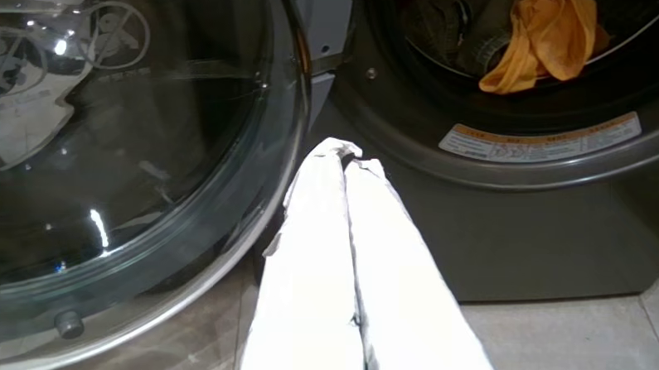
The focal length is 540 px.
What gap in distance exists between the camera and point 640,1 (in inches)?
28.81

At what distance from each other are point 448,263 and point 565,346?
247mm

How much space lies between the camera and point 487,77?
2.330 feet

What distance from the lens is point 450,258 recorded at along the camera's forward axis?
81.2cm

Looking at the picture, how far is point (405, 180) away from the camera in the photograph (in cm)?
68.9

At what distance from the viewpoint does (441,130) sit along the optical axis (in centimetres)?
68.1

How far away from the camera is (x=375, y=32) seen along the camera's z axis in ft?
1.911

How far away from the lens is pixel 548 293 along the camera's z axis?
0.902 m

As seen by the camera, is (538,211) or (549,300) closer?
(538,211)

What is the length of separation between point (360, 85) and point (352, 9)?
0.139m

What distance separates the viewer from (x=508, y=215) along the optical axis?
2.468 feet

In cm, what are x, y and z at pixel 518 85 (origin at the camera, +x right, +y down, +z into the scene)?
(23.8, -12.6, 71.2)

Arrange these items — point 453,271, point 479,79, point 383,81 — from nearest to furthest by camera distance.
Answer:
point 383,81 → point 479,79 → point 453,271

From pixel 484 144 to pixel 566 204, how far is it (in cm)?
15.2

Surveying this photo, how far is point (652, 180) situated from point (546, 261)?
0.187m

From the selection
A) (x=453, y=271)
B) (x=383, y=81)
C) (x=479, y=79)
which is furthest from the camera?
(x=453, y=271)

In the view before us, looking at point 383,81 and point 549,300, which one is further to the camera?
point 549,300

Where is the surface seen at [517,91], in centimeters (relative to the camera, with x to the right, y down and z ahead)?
(23.8, -12.0, 71.6)

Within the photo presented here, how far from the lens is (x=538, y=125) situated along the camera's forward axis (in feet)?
2.290

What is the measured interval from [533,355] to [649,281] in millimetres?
233

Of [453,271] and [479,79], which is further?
[453,271]

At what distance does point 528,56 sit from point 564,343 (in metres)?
0.466

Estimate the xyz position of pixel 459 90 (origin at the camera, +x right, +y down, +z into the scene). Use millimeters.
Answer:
(162, -119, 705)
